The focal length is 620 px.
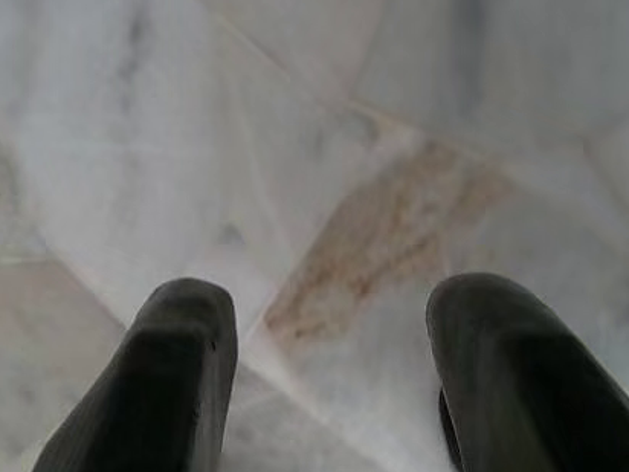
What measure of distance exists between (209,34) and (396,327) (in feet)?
1.203

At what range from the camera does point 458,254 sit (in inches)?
24.67

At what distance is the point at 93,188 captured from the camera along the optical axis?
679 mm

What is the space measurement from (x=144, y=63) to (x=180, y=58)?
4.2cm

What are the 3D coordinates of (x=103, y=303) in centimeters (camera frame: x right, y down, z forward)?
(-23.1, 7.4, 67.0)

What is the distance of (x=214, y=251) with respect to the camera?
65.7 centimetres

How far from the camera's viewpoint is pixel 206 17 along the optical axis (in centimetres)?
67.3

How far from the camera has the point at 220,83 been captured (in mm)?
667

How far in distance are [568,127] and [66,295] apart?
553 mm

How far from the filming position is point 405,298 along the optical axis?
2.069ft

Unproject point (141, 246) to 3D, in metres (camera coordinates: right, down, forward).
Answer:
(-0.187, 0.013, 0.668)

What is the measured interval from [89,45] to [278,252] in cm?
31.5

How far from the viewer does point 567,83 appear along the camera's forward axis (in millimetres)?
622

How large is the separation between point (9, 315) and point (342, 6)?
494mm

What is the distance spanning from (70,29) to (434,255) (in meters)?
0.470

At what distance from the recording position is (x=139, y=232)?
669 mm

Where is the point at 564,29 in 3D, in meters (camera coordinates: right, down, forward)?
(0.245, -0.201, 0.626)

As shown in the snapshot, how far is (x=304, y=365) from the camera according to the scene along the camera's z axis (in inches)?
25.13
